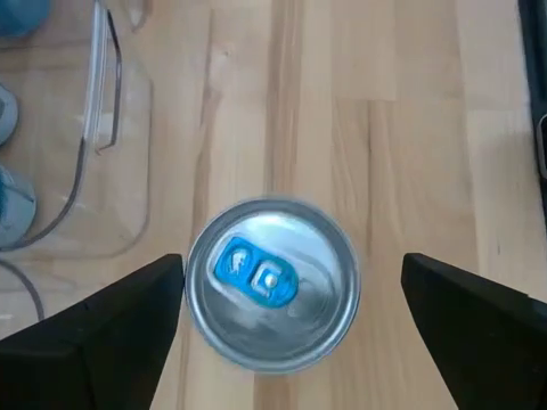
Prompt: In photo terms, if a rope tied to the blue-tabbed soda can seen at 11,17 is pulled leftwards, does the blue-tabbed soda can seen at 11,17 move away from the centre or toward the centre?
Response: away from the centre

Prompt: If the blue-tabbed soda can seen at 11,17 were removed, would the number of items to the right of the gripper, from the camera's view, go down?
Response: no

